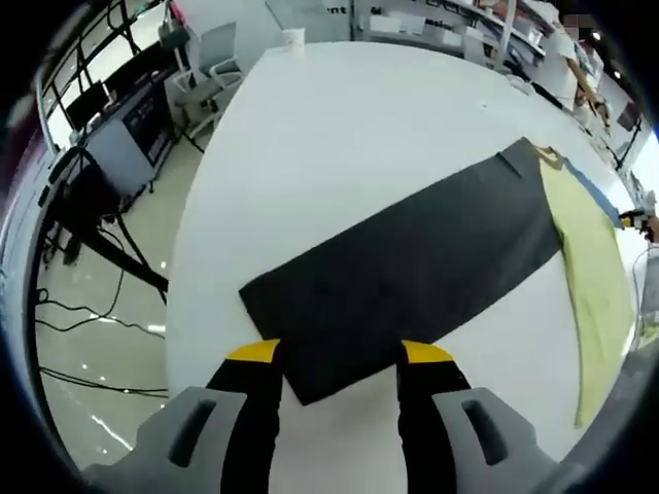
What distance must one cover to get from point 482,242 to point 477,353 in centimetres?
9.3

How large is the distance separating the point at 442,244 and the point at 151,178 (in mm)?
2053

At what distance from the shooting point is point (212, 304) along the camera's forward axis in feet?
0.46

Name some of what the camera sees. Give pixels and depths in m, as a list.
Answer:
- round white table (340, 134): 0.223 m
- long dark grey fabric sleeve (412, 269): 0.149 m

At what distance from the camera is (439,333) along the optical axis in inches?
4.99

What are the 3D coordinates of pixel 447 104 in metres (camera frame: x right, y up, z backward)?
(0.192, 0.242, -0.277)

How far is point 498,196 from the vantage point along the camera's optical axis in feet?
0.60

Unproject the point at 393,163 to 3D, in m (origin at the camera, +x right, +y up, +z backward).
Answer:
(0.059, 0.083, -0.200)

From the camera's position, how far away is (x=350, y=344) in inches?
4.98

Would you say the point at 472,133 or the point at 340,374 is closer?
the point at 340,374

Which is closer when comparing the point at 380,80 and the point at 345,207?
the point at 345,207

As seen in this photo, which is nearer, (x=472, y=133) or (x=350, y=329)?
(x=350, y=329)

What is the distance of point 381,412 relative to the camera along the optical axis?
0.352 ft

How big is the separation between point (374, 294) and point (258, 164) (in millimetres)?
168

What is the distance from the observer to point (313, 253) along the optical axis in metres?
0.16

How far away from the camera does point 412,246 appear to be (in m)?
0.16

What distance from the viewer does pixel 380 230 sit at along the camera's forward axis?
0.16 metres

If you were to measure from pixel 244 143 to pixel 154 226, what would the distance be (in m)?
1.45
